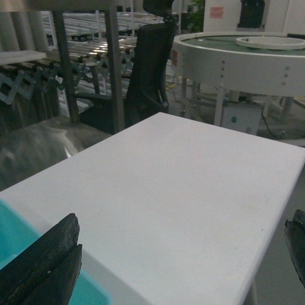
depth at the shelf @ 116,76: 115.6 centimeters
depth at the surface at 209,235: 42.1 centimeters
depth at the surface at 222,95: 174.5 centimeters
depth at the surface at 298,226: 9.4 centimeters
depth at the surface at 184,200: 50.5 centimeters
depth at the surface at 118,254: 39.0 centimeters
